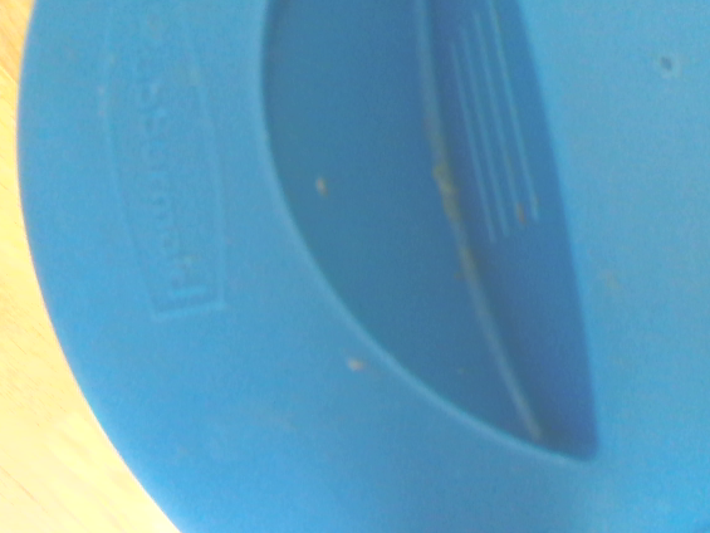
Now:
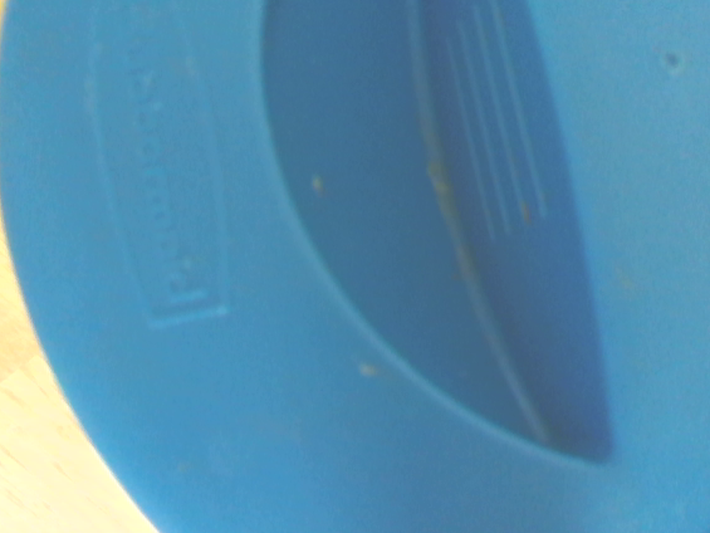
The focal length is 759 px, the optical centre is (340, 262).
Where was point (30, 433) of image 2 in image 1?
[87, 481]
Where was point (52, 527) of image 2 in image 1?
out of view
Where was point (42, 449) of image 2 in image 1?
[99, 500]
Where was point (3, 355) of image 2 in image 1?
[61, 392]
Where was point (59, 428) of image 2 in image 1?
[119, 477]
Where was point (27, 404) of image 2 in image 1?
[85, 448]
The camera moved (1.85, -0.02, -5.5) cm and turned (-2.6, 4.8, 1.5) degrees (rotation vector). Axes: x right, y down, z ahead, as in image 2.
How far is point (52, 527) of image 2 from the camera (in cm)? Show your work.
Match in image 1: out of view, so can't triangulate
Depth ~ 43.3 cm
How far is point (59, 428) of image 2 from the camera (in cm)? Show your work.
Match in image 1: (119, 477)
Lens distortion: small
Corrected for the turn = (119, 477) rotated by (2.6, -4.8, -1.5) degrees = (57, 452)
Parallax in y = 452 - 428 = 24 px
Pixels from centre = 452 - 262 = 190 px
Depth = (focal length * move down - pixels from centre * move ahead) / parallax = (759 * (-0.02) - 190 * (-5.5)) / 24 = (-15.18 - (-1045)) / 24 = 1029.82 / 24 = 42.9 cm
